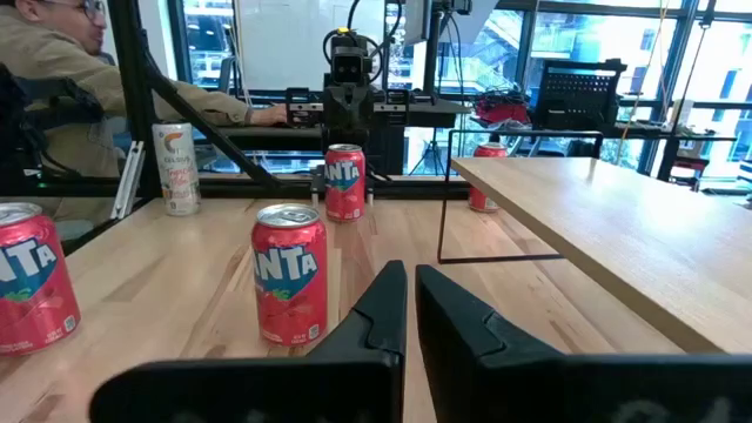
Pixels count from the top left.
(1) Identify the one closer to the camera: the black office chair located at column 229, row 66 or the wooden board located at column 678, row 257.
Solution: the wooden board
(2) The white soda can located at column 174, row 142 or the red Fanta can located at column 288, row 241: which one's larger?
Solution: the white soda can
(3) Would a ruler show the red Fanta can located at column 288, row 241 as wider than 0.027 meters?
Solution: yes
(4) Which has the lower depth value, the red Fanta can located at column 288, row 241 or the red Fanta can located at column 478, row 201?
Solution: the red Fanta can located at column 288, row 241
